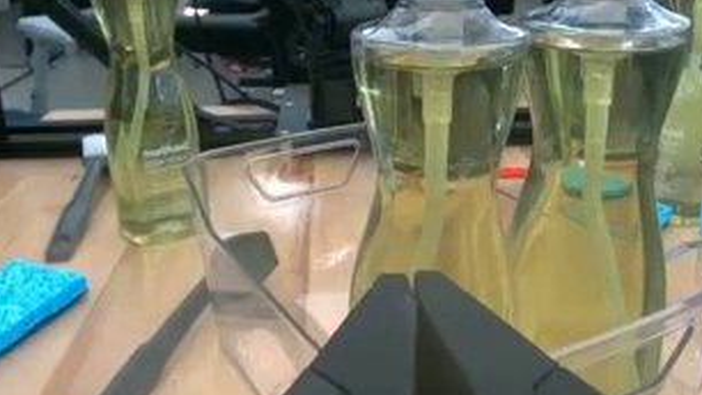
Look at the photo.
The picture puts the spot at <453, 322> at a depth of 8.7 cm.
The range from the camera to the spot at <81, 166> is 73.5 cm.
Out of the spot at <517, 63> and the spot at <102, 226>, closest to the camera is the spot at <517, 63>.
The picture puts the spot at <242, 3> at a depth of 121.2 cm.
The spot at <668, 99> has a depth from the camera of 27.8 cm.
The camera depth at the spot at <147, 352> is 41.2 cm.
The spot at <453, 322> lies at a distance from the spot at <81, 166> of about 70.7 cm.
